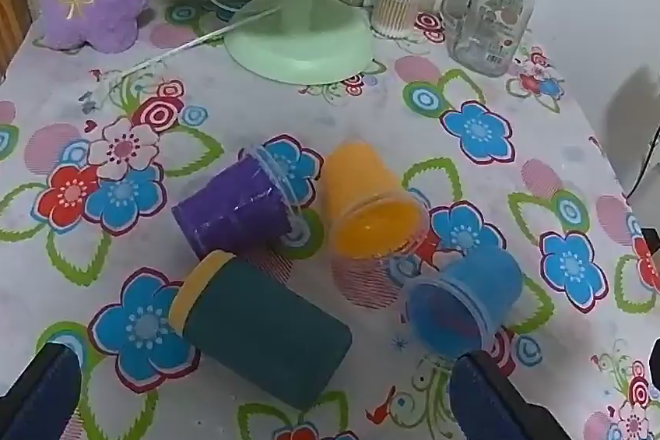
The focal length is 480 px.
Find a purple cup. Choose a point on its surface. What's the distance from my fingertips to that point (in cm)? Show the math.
Where the fingertips would meet: pixel (261, 337), depth ≈ 13.1 cm
Purple cup: pixel (243, 209), depth ≈ 33.3 cm
Forward = object depth − fingertip depth = 33.3 − 13.1 = 20.2 cm
Right of the fingertips ≈ -1.3 cm
Down from the fingertips ≈ -3.7 cm
Straight-line distance = √(forward² + right² + down²) = √(20.2² + (-1.3)² + (-3.7)²) = 20.6 cm
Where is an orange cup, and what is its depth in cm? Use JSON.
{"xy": [377, 216], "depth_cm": 33.8}
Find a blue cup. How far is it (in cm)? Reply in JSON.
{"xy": [481, 280], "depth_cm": 29.8}
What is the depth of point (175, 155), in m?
0.44
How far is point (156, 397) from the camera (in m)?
0.31
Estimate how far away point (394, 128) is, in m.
0.47
